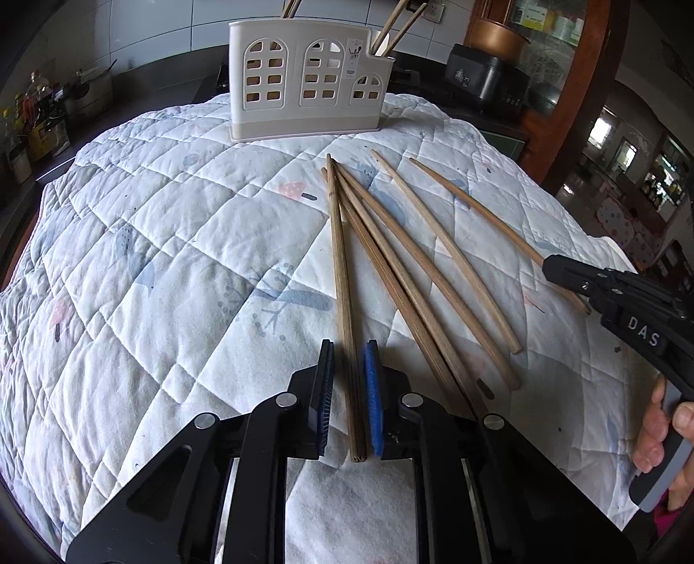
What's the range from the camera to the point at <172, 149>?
24.0 centimetres
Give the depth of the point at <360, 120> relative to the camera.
30.0 centimetres
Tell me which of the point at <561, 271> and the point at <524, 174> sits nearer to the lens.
the point at <561, 271>
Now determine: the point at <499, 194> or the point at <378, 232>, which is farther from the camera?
the point at <499, 194>
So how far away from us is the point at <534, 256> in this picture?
20.0 centimetres
